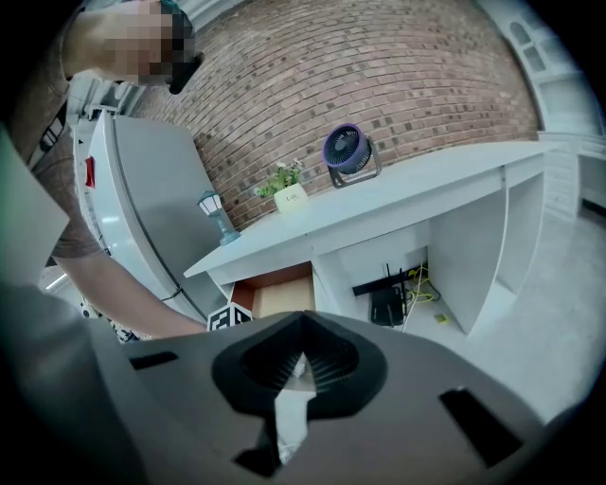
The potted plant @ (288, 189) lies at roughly 49.5 centimetres from the camera.
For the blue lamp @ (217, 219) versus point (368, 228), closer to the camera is point (368, 228).
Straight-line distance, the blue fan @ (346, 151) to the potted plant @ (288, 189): 23.4 centimetres.
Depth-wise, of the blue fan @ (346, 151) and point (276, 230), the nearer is point (276, 230).
